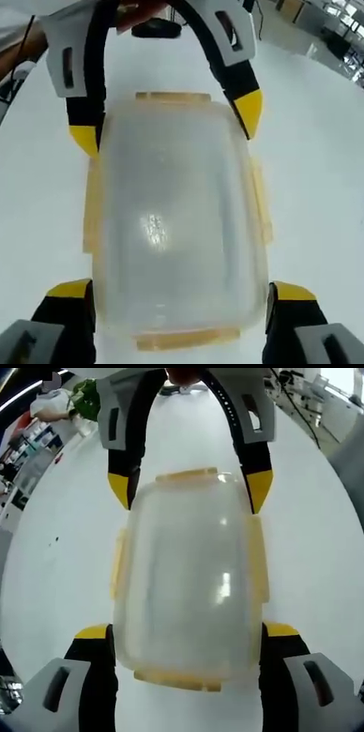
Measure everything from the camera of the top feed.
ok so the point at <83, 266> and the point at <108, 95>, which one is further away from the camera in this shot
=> The point at <108, 95>.
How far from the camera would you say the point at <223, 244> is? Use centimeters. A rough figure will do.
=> 14 cm.
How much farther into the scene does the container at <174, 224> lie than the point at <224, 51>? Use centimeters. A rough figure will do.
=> 5 cm.
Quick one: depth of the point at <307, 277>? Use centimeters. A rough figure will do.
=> 17 cm.
